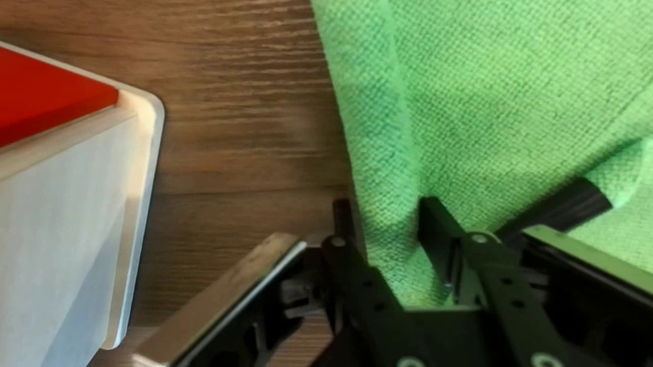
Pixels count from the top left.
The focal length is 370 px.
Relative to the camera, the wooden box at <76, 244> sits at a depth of 14.9 centimetres.
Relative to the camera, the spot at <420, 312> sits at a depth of 8.6 centimetres.
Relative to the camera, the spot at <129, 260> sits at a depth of 19.6 centimetres.
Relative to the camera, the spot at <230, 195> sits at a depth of 18.7 centimetres.
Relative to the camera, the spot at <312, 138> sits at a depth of 17.1 centimetres.
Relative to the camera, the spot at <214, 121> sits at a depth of 17.3 centimetres.
